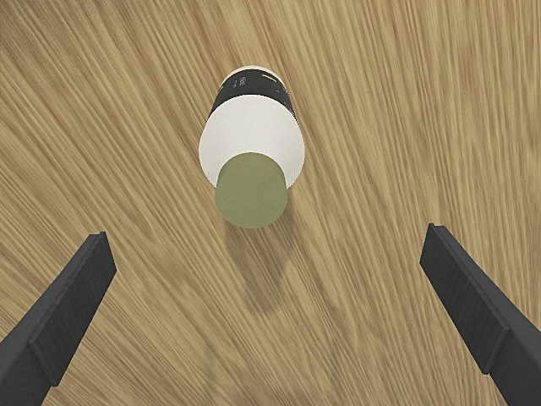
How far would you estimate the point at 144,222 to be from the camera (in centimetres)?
33.3

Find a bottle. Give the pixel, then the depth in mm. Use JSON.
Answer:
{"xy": [251, 143], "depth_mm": 162}

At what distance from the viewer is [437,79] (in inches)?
11.01

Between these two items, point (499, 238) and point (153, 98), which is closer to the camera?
point (153, 98)

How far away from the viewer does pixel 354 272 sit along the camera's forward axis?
37.2 cm

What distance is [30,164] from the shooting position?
0.989 feet

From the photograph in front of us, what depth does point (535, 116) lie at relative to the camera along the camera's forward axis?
297mm

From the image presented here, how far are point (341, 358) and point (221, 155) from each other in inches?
14.07

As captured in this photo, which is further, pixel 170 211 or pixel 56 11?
pixel 170 211

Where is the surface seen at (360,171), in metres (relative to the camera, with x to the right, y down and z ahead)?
(0.078, -0.027, 0.315)

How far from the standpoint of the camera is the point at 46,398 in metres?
0.454

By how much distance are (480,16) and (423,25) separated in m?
0.040

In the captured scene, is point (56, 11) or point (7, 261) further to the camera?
point (7, 261)

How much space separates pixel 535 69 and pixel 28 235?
44.8cm

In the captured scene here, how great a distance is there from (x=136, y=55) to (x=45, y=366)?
0.776 feet

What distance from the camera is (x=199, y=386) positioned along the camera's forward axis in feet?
1.488

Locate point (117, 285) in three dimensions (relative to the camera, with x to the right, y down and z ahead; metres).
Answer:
(-0.155, 0.083, 0.368)

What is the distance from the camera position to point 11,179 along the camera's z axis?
0.307 m
